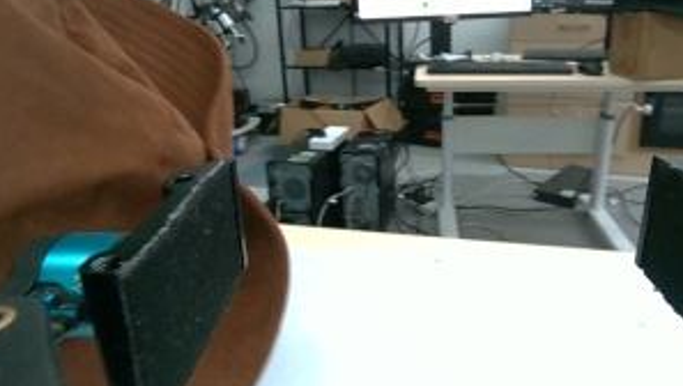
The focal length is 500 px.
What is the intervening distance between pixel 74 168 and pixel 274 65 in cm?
349.1

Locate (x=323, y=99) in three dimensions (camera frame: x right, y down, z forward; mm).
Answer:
(-109, -591, 3163)

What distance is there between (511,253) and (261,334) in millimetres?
293

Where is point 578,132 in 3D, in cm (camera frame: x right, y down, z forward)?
(92.6, -23.7, 186.4)

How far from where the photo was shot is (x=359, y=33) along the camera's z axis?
3.445 metres

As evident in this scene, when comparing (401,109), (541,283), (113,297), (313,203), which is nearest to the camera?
(113,297)

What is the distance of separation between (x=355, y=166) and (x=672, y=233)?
1.771 m

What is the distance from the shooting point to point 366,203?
1.883m

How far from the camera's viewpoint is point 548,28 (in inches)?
92.20

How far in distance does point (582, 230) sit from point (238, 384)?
1.925m

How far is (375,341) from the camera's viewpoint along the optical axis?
36.1 centimetres

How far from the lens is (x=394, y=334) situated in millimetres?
367

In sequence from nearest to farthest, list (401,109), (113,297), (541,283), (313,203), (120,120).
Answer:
(113,297)
(120,120)
(541,283)
(313,203)
(401,109)

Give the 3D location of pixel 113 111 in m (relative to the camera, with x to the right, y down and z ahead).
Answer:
(-0.097, -0.035, 0.223)

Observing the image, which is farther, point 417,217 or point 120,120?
point 417,217

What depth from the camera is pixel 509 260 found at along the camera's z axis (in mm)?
456

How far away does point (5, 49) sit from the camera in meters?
0.197

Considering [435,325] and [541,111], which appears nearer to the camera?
[435,325]

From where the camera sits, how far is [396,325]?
1.235ft

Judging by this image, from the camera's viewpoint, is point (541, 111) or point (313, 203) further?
point (541, 111)

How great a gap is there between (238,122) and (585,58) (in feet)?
7.376

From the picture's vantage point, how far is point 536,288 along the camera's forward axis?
1.334ft
